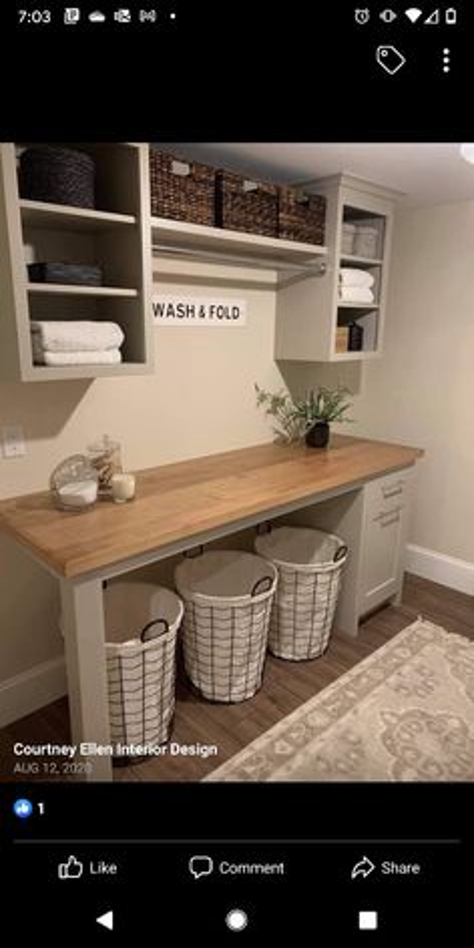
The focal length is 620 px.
Operator: Tell which is farther away: the open shelf near (229,244) or the white table leg.
Robot: It's the open shelf.
Operator: What's the as-the-crow-flies distance from the open shelf near (229,244) to the white table leg near (87,669)?
Robot: Looks like 2.09 m.
Operator: If I'm looking through this camera, how far away is the wicker basket on shelf near (181,189)?
Robot: Looks like 2.68 m.
